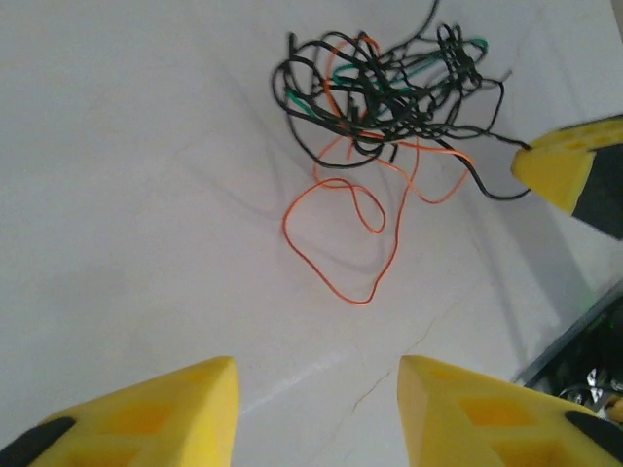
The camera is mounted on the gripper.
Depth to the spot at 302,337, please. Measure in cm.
23.4 cm
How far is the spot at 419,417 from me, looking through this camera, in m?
0.080 m
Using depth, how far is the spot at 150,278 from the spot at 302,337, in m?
0.095 m
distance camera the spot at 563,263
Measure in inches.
15.3 in
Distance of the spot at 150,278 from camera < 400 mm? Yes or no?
yes
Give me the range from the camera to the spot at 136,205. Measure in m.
0.196 m
